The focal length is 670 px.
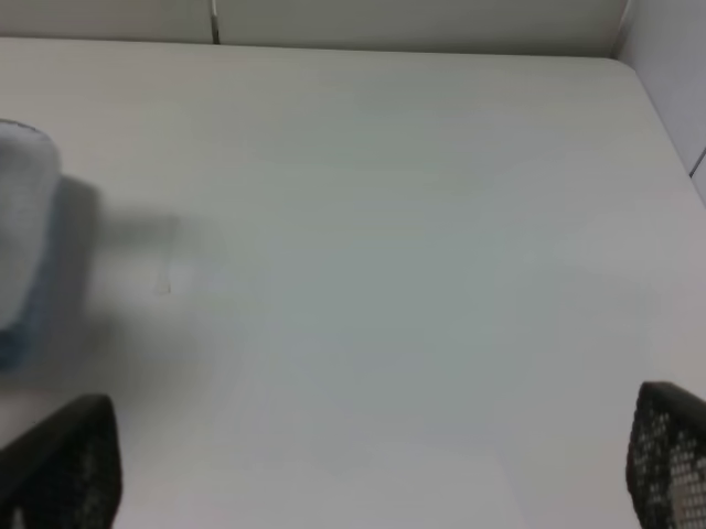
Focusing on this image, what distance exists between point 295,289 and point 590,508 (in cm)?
22.7

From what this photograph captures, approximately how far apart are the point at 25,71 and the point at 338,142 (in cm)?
28.6

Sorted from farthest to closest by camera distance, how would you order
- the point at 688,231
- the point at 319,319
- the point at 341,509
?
the point at 688,231, the point at 319,319, the point at 341,509

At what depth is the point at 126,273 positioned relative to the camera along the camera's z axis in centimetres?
46.0

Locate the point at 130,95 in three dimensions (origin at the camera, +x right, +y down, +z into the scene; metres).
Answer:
(-0.194, -0.146, 0.585)

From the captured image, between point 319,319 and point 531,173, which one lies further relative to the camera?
point 531,173

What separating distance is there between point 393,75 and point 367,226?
195 millimetres

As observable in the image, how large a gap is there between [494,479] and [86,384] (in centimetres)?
24.8

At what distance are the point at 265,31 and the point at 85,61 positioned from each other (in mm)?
165

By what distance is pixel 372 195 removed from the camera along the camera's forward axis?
528 millimetres

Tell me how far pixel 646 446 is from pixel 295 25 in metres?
0.598

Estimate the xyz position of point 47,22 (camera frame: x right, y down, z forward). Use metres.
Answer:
(-0.283, -0.224, 0.626)

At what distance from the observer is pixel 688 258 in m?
0.506

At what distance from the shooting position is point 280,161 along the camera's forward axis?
0.545 m

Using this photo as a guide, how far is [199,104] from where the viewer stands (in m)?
0.583

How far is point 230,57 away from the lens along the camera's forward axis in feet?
2.069

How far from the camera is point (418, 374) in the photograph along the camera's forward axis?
42.8 centimetres

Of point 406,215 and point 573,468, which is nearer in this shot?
point 573,468

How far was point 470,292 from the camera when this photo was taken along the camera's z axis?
0.472 meters

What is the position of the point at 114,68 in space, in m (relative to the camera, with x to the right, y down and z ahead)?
(-0.215, -0.175, 0.606)

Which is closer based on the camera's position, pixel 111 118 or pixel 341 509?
pixel 341 509

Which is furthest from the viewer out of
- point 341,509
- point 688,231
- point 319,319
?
point 688,231

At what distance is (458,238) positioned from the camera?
50.4 cm
